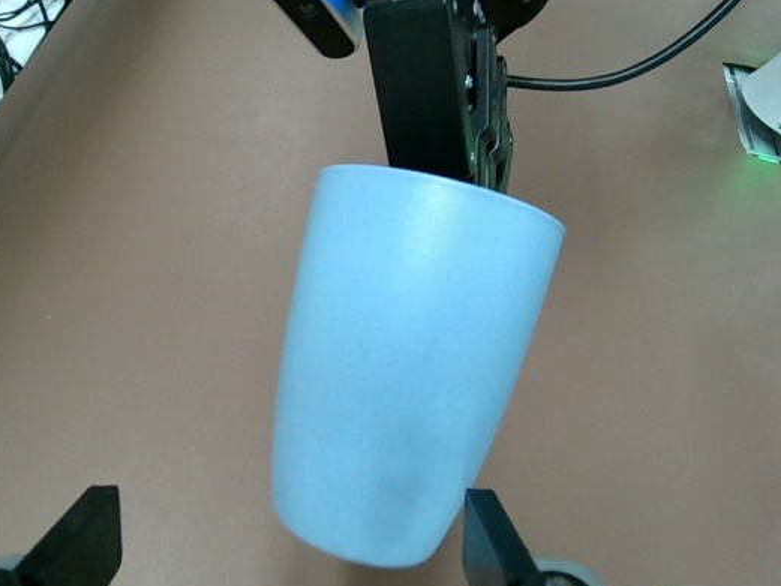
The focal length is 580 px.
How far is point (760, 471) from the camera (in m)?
0.547
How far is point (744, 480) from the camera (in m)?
0.541
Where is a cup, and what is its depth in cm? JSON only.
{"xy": [424, 272], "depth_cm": 15.3}
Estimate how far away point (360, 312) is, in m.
0.159
